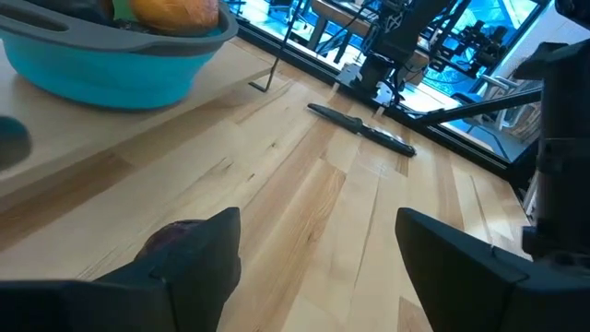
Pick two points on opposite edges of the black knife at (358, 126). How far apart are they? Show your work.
Physical size ≈ 20.2 cm
Endpoints: (310, 103), (415, 153)
Apparent size = √((415 − 310)² + (153 − 103)²) = 116 px
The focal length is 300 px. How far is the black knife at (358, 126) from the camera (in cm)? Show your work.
Distance = focal length × physical size ÷ apparent size = 300 × 20.2 ÷ 116 = 52.2 cm
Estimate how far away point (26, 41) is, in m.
0.182
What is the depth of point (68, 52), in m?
0.187
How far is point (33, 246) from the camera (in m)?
0.189
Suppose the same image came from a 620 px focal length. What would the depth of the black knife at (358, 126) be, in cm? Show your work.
Distance = focal length × physical size ÷ apparent size = 620 × 20.2 ÷ 116 = 108.0 cm
